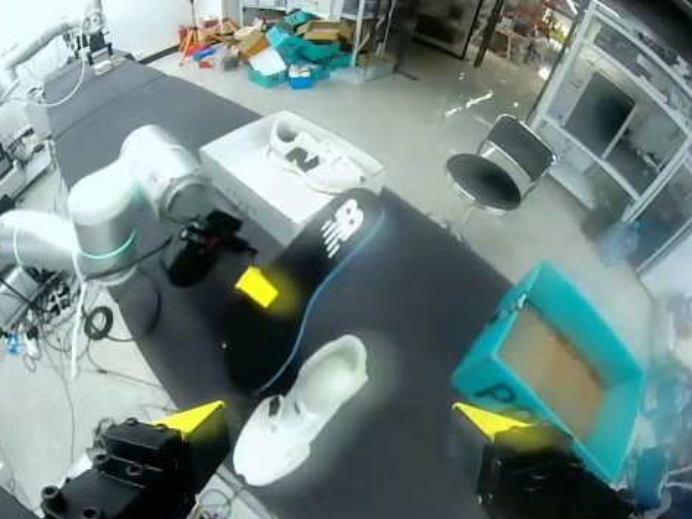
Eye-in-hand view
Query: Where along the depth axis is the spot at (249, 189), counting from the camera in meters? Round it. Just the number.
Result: 0.6
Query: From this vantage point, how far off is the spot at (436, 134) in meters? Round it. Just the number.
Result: 2.5
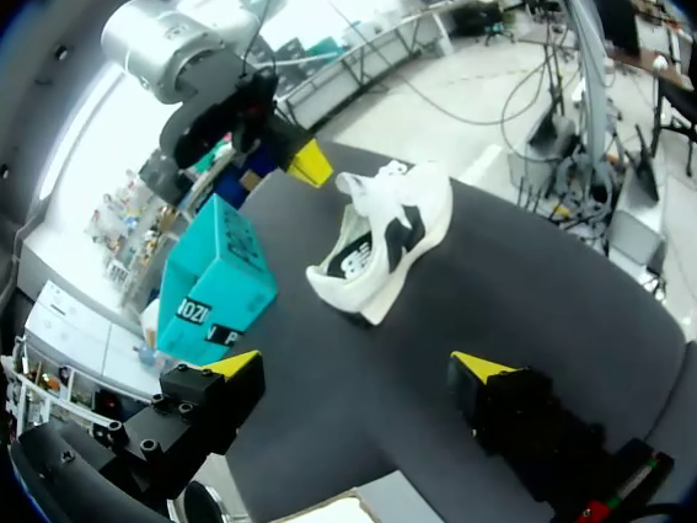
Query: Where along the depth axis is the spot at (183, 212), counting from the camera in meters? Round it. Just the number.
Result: 2.2
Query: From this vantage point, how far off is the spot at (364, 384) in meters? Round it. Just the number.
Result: 0.3
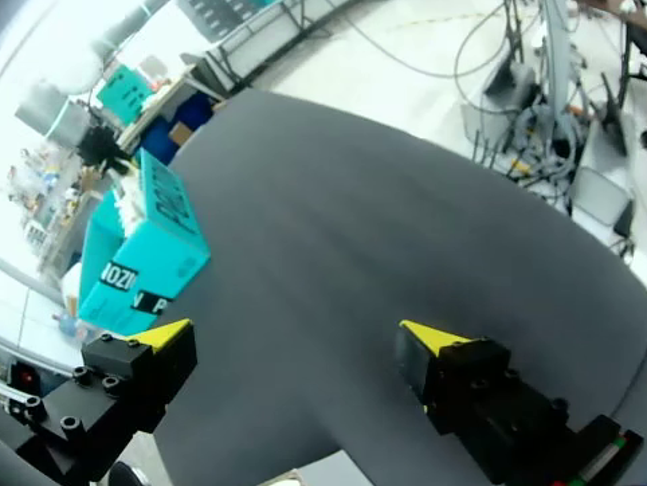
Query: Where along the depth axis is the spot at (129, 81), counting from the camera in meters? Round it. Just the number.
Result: 1.9
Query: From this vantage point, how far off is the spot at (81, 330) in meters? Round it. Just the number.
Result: 2.1
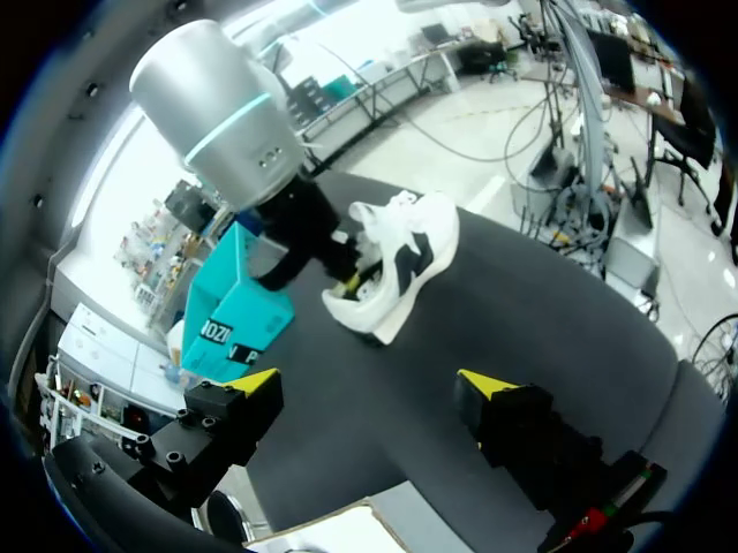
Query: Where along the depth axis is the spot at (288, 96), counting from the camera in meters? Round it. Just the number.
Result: 2.0
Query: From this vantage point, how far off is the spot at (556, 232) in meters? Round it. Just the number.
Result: 0.9
